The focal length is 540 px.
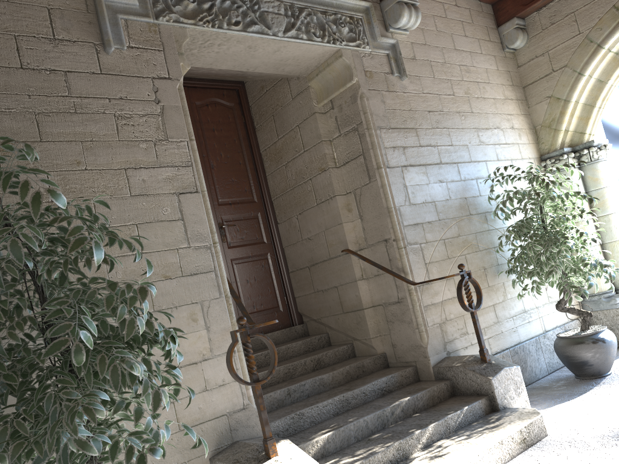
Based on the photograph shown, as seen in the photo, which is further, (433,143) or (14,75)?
(433,143)

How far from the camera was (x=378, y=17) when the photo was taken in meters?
3.81

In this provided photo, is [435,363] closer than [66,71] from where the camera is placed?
No

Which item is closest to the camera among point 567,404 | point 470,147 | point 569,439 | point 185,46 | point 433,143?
point 569,439

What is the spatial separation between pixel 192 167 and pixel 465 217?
2.13 m

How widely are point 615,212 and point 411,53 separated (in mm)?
2221

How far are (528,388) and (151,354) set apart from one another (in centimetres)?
302

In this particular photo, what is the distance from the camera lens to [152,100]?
264 cm

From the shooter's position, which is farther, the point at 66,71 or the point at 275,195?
the point at 275,195

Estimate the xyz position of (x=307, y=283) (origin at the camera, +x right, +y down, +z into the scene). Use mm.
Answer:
(-16, 208, 4159)

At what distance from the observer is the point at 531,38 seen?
4675 mm

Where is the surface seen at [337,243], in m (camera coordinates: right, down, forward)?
(0.20, -0.09, 3.82)

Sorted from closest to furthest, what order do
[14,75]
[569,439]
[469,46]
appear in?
[14,75] → [569,439] → [469,46]

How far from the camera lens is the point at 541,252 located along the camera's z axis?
355 centimetres

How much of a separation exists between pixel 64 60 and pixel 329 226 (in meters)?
2.02

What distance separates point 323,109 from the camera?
385 centimetres

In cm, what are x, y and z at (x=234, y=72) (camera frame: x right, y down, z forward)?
(-51, -125, 361)

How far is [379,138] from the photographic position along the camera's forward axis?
3553mm

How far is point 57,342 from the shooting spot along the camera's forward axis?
1.32 metres

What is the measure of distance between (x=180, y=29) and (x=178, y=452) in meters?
2.11

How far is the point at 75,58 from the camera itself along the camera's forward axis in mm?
2460

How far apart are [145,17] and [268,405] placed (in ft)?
7.16

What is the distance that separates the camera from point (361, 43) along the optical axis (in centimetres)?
360
